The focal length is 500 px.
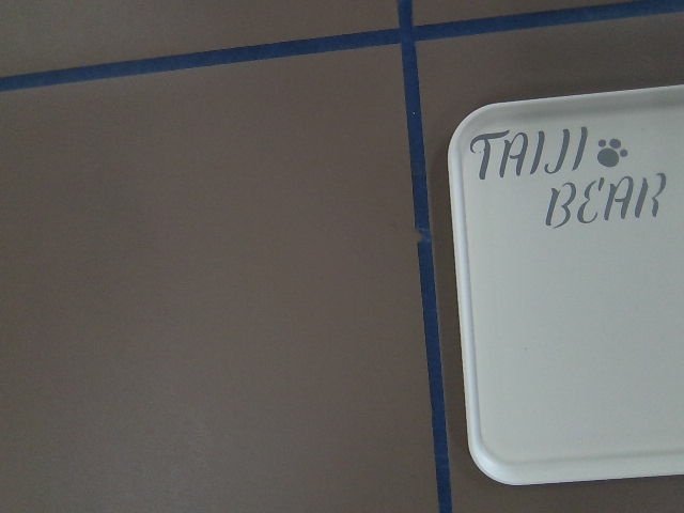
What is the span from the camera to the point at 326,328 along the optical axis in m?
0.362

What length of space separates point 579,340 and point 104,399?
353 mm

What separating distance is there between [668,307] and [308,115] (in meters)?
0.283

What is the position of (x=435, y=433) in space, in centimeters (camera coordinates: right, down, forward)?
(6.8, 12.8, 36.6)

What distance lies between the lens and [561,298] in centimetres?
34.8

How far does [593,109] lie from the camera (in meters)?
0.331

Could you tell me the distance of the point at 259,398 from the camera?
1.217 ft

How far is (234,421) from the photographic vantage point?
0.374m

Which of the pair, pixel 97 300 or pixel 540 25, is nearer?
pixel 540 25

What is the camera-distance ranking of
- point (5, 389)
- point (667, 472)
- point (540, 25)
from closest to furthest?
point (540, 25) < point (667, 472) < point (5, 389)

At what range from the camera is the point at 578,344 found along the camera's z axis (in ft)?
1.149

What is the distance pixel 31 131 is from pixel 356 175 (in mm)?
237

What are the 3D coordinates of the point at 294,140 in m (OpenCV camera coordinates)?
(-0.034, -0.083, 0.348)

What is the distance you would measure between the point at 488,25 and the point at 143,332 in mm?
326

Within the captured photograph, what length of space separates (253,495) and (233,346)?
117 millimetres

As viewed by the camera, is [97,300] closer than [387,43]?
No

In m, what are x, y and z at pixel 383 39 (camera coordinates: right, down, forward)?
(0.027, -0.149, 0.336)

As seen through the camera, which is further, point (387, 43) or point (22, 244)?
point (22, 244)

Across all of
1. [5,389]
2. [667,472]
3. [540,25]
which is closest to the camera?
[540,25]

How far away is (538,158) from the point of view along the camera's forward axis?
338mm

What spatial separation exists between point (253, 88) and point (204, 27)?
53 millimetres

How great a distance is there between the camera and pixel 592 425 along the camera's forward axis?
0.356 meters

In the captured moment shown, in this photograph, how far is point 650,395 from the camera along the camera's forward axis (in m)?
0.352
